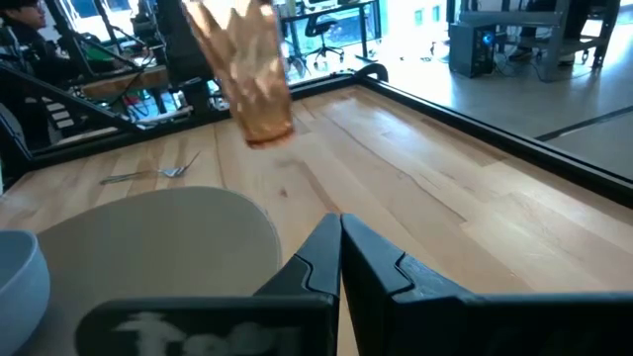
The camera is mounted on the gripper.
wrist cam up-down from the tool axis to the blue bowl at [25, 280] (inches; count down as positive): +4
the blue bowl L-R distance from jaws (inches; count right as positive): -9
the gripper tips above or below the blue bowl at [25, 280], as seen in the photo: above
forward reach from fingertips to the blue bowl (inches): 4
